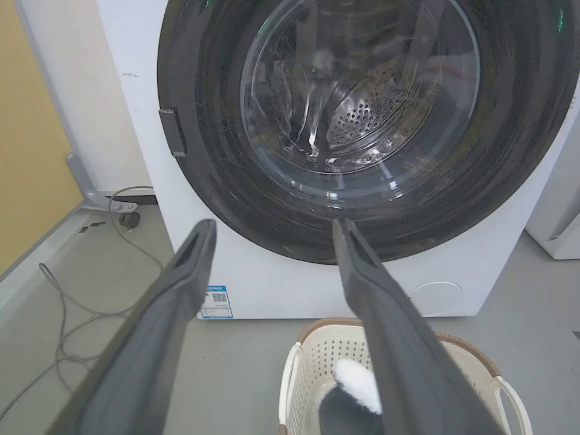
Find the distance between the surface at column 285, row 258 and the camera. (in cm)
roughly 54.0 centimeters
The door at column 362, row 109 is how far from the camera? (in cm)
roughly 42.7 centimeters
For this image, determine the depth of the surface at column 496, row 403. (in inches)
roughly 15.5 inches
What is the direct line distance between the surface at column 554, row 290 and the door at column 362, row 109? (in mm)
roughly 702 millimeters
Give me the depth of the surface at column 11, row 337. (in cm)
roughly 67.6 centimeters
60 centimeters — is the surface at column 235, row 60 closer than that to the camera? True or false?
true
